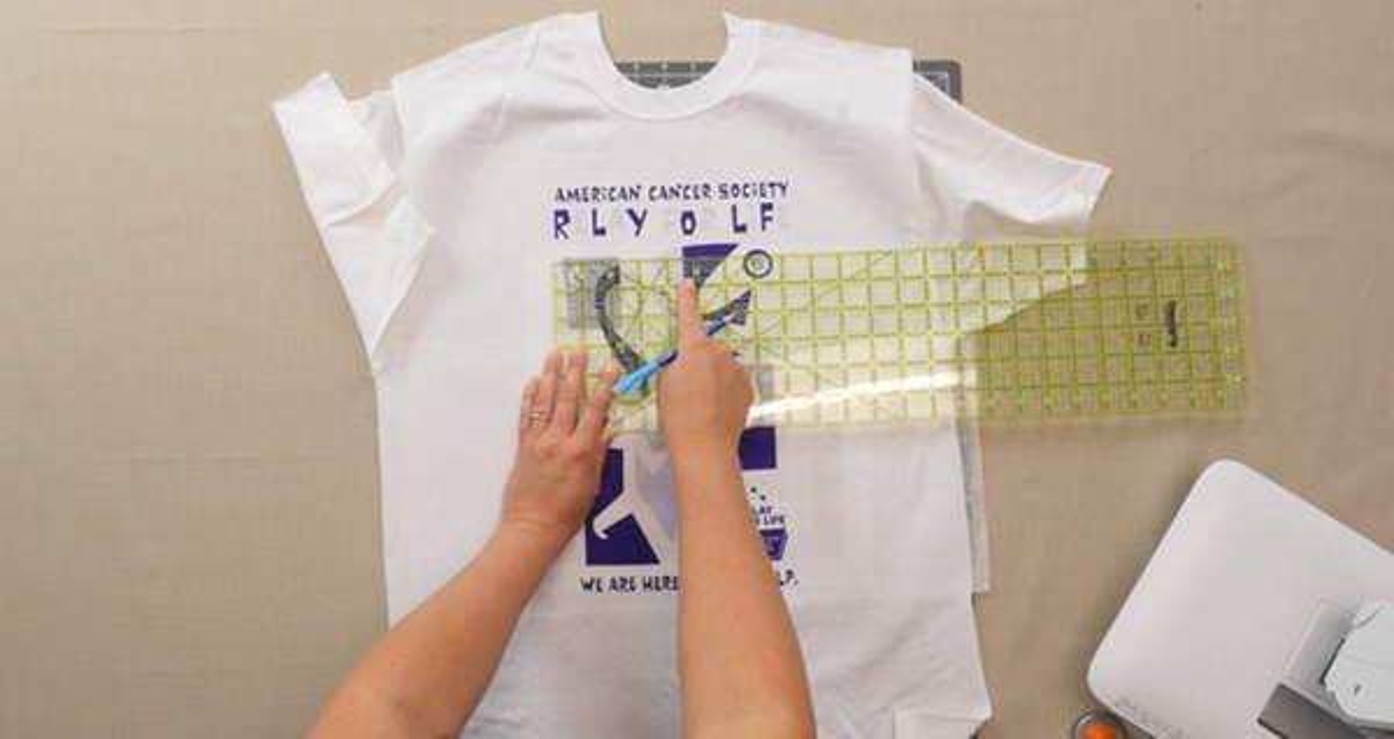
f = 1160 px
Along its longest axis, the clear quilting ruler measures 61.0 centimetres.
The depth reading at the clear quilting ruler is 102.8 centimetres.
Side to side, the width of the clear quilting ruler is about 14.8 centimetres.
